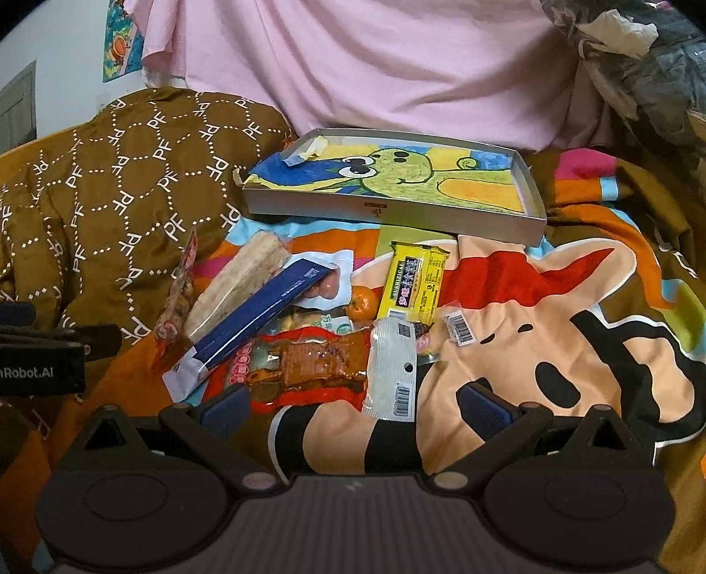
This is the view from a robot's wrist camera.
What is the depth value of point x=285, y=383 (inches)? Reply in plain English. Relative to the camera, point x=285, y=383 sits at a depth of 8.6 in.
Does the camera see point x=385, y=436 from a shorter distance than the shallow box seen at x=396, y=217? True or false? True.
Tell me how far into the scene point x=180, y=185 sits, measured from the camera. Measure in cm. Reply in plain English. Point x=180, y=185 lies at roughly 35.8 cm from the camera.
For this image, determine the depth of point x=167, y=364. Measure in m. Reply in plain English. Point x=167, y=364 lies at roughly 0.244 m from the camera.
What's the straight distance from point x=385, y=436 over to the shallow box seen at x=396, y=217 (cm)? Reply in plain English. In the real scene, point x=385, y=436 and the shallow box seen at x=396, y=217 are separated by 22.4 cm, point to point.
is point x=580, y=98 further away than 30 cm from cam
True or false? True.
